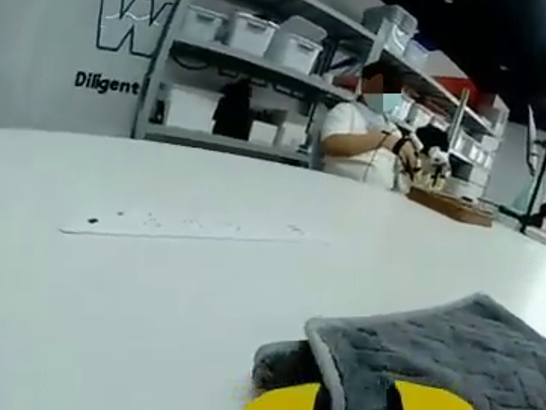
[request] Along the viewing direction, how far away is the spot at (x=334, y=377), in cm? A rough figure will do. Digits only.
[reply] 11
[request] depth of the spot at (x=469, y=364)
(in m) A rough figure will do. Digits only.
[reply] 0.15
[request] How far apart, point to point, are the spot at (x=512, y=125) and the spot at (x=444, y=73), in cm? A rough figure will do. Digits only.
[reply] 235
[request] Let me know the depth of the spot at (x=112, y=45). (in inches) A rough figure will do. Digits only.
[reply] 77
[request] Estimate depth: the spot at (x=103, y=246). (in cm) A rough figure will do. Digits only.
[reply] 22
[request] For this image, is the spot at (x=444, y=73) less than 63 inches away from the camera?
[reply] no
